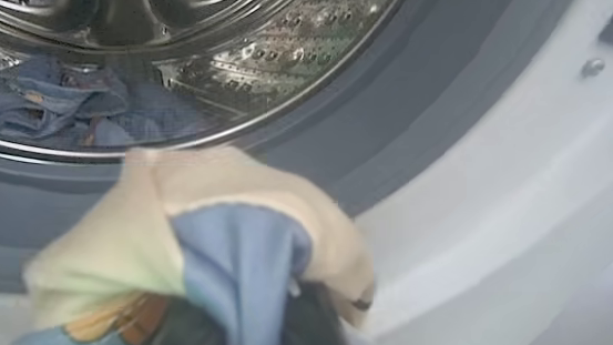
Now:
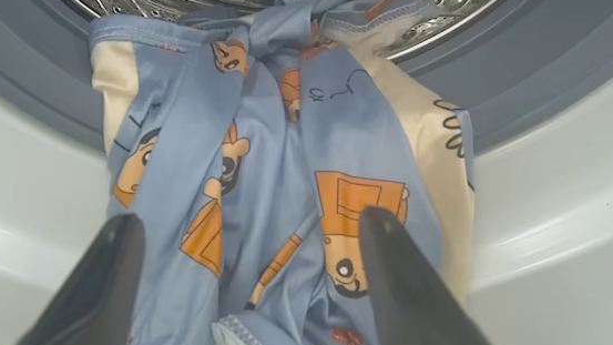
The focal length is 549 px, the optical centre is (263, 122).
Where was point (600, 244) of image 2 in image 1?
[396, 328]
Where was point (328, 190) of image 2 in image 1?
hidden
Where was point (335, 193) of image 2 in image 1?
hidden
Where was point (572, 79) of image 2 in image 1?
[366, 188]
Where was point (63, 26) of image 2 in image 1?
out of view
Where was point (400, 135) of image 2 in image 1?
moved
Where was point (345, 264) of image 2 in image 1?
out of view
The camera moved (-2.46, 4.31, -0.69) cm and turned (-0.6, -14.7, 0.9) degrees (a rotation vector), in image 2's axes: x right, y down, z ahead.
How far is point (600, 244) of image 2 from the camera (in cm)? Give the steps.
Match in image 1: (396, 328)
Lens distortion: small
With the camera's turn undone = (396, 328) rotated by (0.6, 14.7, -0.9) degrees = (562, 339)
Parallax in y = 339 - 244 = 95 px
Pixels from centre = 339 - 122 = 217 px
Depth = (focal length * move down - pixels from centre * move ahead) / parallax = (549 * 4.31 - 217 * (-0.69)) / 95 = (2366.19 - (-149.73)) / 95 = 2515.92 / 95 = 26.5 cm
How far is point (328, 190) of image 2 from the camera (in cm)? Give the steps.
Match in image 1: hidden, so can't triangulate
Depth by eye: about 22.2 cm
